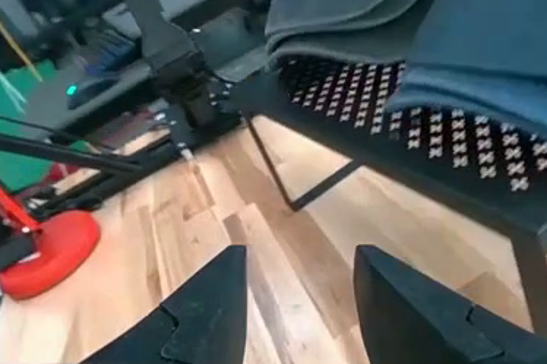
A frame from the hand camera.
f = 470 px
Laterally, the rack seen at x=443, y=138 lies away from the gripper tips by 8 centimeters right.
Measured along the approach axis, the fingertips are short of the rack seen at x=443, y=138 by 14 centimeters.
